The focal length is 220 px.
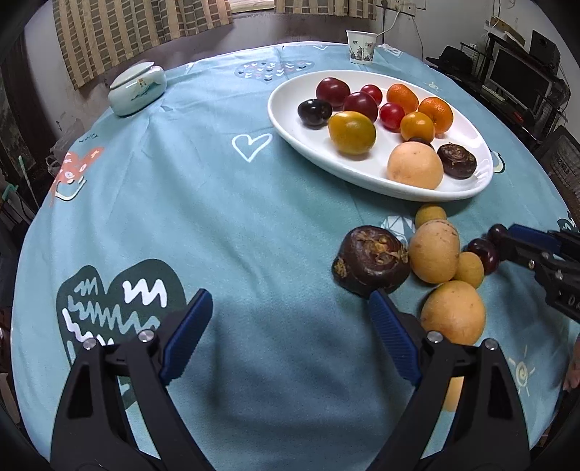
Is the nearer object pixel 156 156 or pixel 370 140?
pixel 370 140

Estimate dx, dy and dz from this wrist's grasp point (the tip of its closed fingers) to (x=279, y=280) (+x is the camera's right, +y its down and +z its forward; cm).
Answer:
(-0.6, -0.3, 0.6)

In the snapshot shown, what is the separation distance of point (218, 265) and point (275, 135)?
0.148 meters

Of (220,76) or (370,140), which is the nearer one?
(370,140)

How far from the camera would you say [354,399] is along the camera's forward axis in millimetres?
93

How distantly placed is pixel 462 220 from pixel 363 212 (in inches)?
3.85

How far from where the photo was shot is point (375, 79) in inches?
10.20

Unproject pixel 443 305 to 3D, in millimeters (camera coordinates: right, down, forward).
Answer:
(86, 42, 97)

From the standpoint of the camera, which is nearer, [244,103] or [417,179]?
[417,179]

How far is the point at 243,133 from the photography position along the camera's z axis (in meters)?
0.226

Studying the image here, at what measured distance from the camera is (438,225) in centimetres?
11.3

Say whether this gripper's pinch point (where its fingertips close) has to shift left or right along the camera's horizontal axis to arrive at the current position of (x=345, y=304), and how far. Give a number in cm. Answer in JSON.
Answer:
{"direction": "right", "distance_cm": 3.4}

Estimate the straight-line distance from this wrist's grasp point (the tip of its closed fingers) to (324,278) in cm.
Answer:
2.4

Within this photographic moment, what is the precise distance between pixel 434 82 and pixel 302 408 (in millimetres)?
562

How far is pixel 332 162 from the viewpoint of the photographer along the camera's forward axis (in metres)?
0.142

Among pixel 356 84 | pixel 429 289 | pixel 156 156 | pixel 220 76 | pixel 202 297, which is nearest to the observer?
pixel 202 297

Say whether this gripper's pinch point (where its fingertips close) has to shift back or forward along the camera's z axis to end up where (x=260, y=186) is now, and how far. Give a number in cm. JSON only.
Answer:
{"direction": "forward", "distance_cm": 5.1}

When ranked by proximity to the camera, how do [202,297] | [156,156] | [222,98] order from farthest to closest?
[222,98] > [156,156] > [202,297]

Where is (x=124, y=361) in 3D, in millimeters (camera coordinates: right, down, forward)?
(-61, 49, 54)

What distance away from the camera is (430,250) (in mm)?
109

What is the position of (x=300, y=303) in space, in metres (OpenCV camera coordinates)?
(0.007, 0.044, 0.128)

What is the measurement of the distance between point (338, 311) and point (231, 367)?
72 millimetres

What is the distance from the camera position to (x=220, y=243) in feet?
0.503

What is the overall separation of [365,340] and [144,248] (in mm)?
173

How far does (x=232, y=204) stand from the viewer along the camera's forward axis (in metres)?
0.172

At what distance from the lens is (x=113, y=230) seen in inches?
6.42

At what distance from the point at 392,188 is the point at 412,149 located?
42 millimetres
